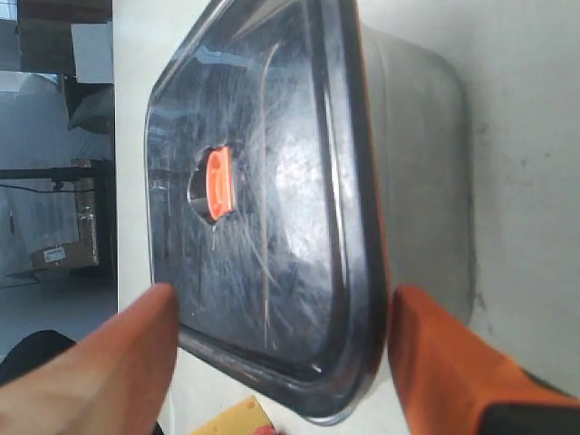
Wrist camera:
Query: Estimate the camera's range to the point at <510, 395>. [centimetres]
Result: 7.1 cm
Query: Which one is more distant from the lens: the point at <527, 24> or the point at <42, 24>?
Result: The point at <42, 24>
Query: What distance separates the point at <82, 372> from the camera, in centimetres?
Result: 7.4 cm
Query: Is the point at <105, 111> out past 300 cm from the camera? (Y/N)
Result: N
Query: Tell me the distance between the point at <42, 24> and the point at <510, 395>. [centimetres]
Result: 197.6 cm
Query: Estimate the distance between the camera and the point at <386, 281>. [centimetres]
Result: 11.1 cm
